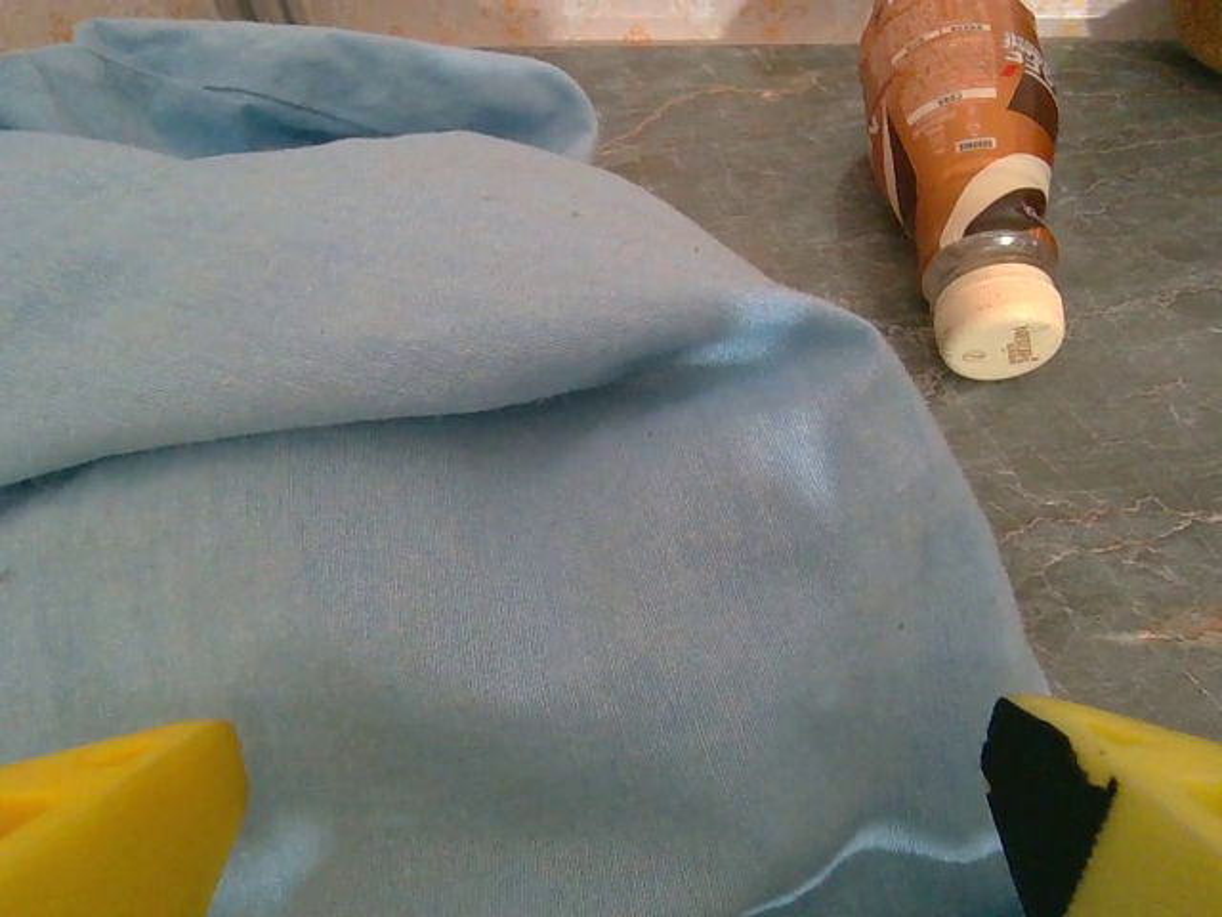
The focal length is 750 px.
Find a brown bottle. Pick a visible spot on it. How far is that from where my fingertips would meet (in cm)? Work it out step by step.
Where the fingertips would meet: at (611, 738), depth ≈ 9.4 cm
Brown bottle: at (965, 172), depth ≈ 22.4 cm
Forward = object depth - fingertip depth = 22.4 - 9.4 = 13.0 cm
Right of the fingertips ≈ 10.8 cm
Down from the fingertips ≈ -12.1 cm
Total distance = √(forward² + right² + down²) = √(13.0² + 10.8² + (-12.1)²) = 20.8 cm
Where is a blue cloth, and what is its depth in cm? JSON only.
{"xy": [478, 478], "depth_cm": 10.2}
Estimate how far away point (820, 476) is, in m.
0.10
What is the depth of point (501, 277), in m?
0.11
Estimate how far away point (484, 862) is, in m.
0.09
